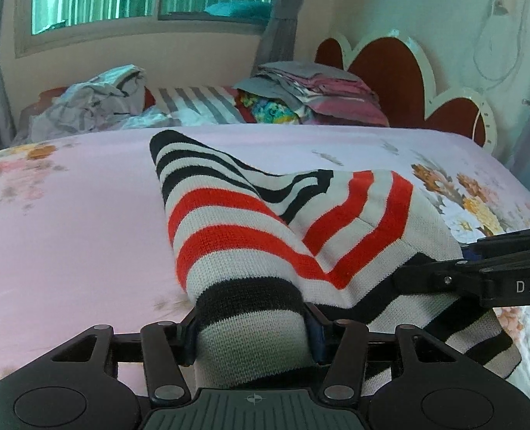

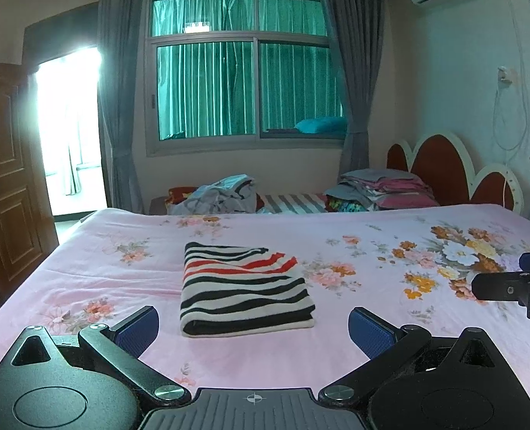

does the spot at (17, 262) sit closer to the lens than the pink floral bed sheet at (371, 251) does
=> Nope
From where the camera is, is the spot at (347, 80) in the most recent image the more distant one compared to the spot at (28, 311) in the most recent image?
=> Yep
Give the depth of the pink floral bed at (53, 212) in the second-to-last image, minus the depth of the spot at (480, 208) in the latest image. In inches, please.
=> -29.9 inches
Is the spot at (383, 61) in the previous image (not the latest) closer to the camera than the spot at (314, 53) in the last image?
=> Yep
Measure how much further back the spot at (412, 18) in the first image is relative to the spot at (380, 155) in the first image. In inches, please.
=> Approximately 22.9 inches
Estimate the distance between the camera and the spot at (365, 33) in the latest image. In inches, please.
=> Approximately 80.2 inches
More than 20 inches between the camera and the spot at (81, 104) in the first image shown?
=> Yep
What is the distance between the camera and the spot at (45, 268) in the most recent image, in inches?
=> Approximately 21.8 inches
